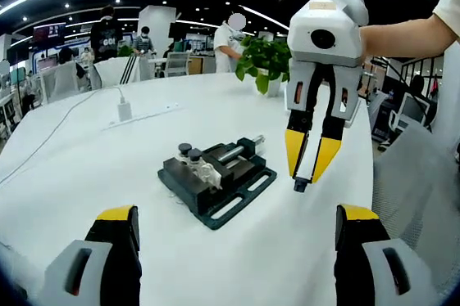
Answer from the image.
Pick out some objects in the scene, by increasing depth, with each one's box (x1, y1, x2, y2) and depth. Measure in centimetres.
- white power adapter: [117, 96, 132, 122]; 40.7 cm
- green potted plant: [235, 36, 291, 97]; 70.7 cm
- green potted plant: [117, 45, 134, 57]; 240.4 cm
- gray mesh office chair: [165, 52, 190, 77]; 297.0 cm
- black monitor screen: [169, 23, 189, 40]; 363.1 cm

